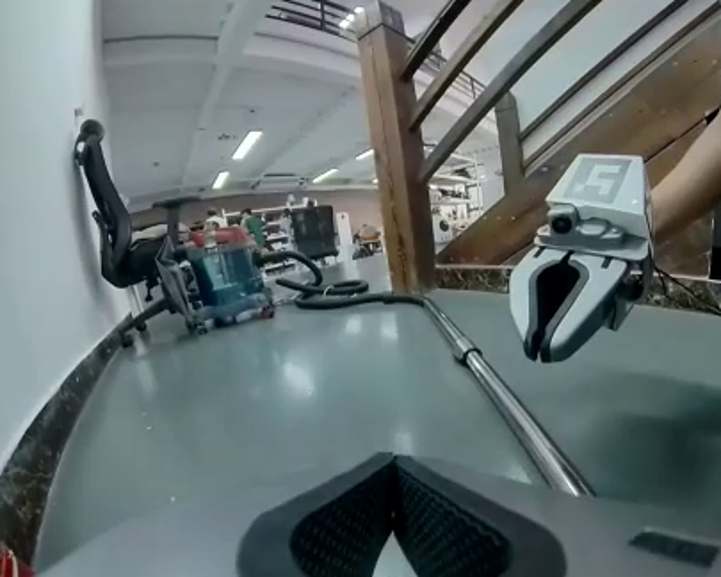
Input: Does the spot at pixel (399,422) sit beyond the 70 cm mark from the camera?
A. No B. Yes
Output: A. No
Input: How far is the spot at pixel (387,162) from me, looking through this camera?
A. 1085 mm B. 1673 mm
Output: A. 1085 mm
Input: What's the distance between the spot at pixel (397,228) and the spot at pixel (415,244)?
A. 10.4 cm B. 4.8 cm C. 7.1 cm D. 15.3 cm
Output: A. 10.4 cm
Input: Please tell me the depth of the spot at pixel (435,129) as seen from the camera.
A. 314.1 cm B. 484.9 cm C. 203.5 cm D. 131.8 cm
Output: B. 484.9 cm
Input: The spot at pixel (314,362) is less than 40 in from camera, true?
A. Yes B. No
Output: A. Yes
